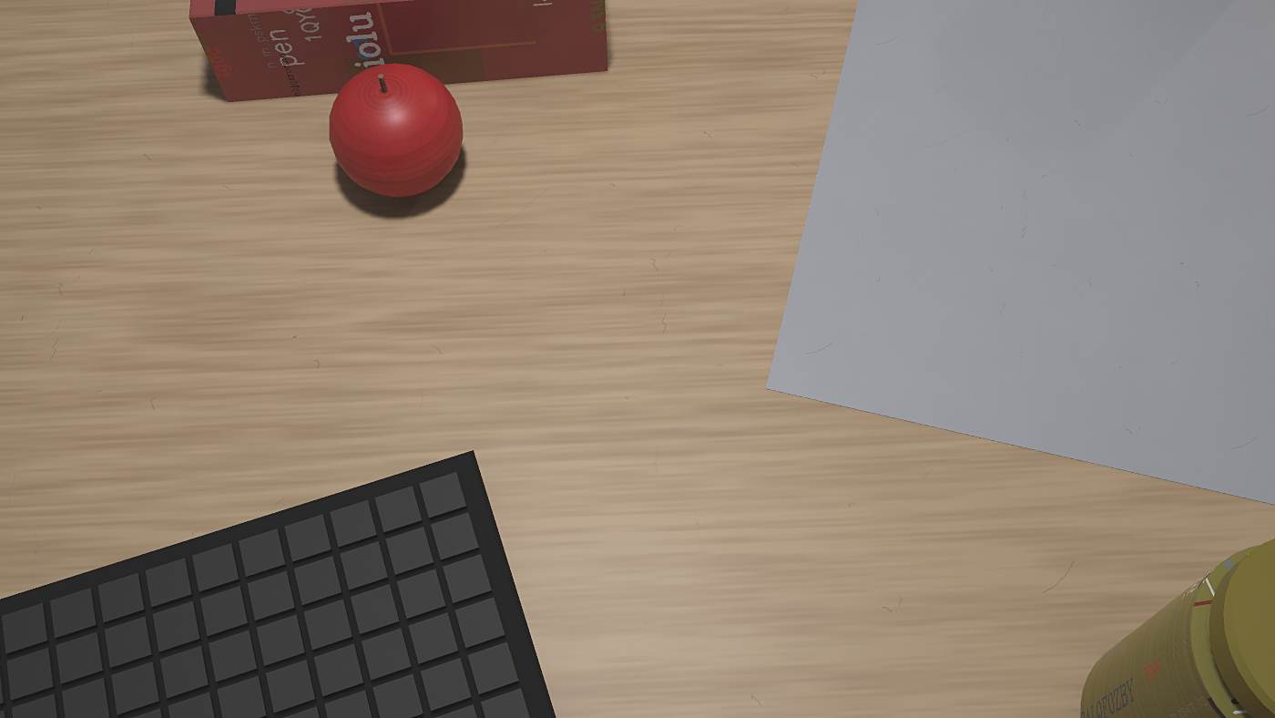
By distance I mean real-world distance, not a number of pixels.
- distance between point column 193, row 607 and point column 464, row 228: 8.4 inches
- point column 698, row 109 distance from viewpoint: 24.8 inches
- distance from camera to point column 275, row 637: 19.3 inches
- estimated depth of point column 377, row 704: 18.8 inches
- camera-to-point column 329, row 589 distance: 19.7 inches
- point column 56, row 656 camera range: 19.3 inches
